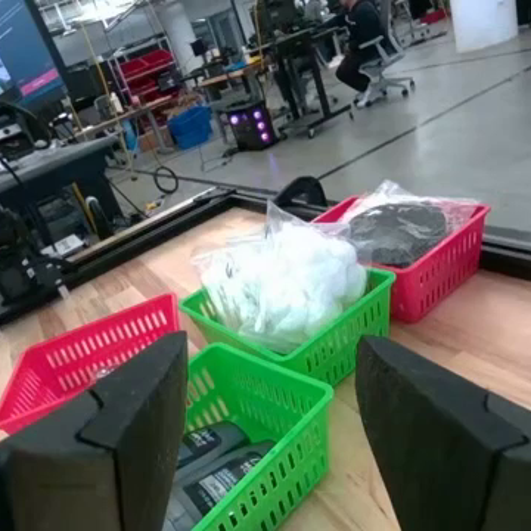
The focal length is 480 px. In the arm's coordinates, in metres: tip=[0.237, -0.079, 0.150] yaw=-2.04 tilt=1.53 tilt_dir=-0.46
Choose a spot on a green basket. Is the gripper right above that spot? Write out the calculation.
Green basket: pixel (244, 391)
Going straight down, the gripper lands: below the image
Offset right in the image ≈ -0.047 m
Offset up in the image ≈ 0.174 m
Image right, in the arm's axes = (cos(yaw), sin(yaw)) = (cos(-2.04), sin(-2.04)) = (-0.452, -0.892)
Image up, in the arm's axes = (-sin(yaw), cos(yaw)) = (0.892, -0.452)
Move = offset right × image right + offset up × image up = -0.047 × (-0.452, -0.892) + 0.174 × (0.892, -0.452) = (0.176, -0.037) m
New position = tip + move = (0.237, -0.079) + (0.176, -0.037) = (0.413, -0.116) m
Distance to move = √(0.176² + (-0.037)²) = 0.180 m
Lined up (within 0.02 m)? 0.180 ≥ 0.02, so no
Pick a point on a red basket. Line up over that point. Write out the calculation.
Red basket: pixel (59, 363)
Going straight down, the gripper lands: below the image
Offset right in the image ≈ -0.222 m
Offset up in the image ≈ 0.283 m
Image right, in the arm's axes = (cos(yaw), sin(yaw)) = (cos(-2.04), sin(-2.04)) = (-0.452, -0.892)
Image up, in the arm's axes = (-sin(yaw), cos(yaw)) = (0.892, -0.452)
Move = offset right × image right + offset up × image up = -0.222 × (-0.452, -0.892) + 0.283 × (0.892, -0.452) = (0.353, 0.070) m
New position = tip + move = (0.237, -0.079) + (0.353, 0.070) = (0.590, -0.009) m
Distance to move = √(0.353² + 0.070²) = 0.360 m
Lined up to begin with (within 0.02 m)? 0.360 ≥ 0.02, so no
